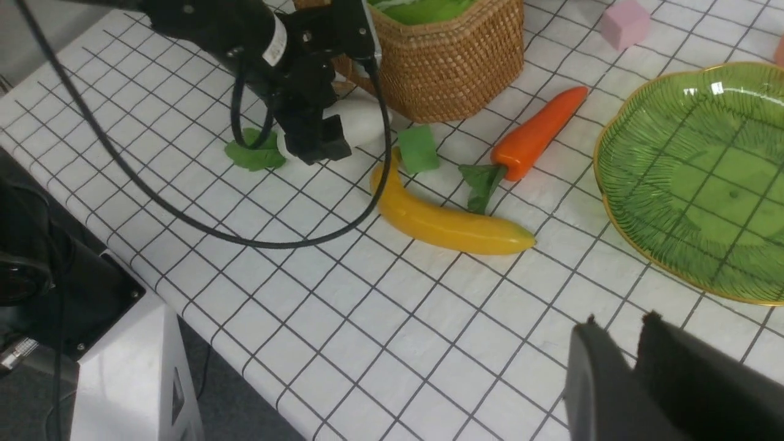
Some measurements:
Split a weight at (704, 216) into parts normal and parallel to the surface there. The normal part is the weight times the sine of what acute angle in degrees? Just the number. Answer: 90
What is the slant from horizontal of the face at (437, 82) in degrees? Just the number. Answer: 88
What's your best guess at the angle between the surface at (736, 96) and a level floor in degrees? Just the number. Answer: 61
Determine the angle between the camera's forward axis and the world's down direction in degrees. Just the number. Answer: 33
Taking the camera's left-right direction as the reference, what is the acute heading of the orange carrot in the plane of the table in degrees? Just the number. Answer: 44
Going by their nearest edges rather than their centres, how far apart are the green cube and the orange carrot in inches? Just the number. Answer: 2.3
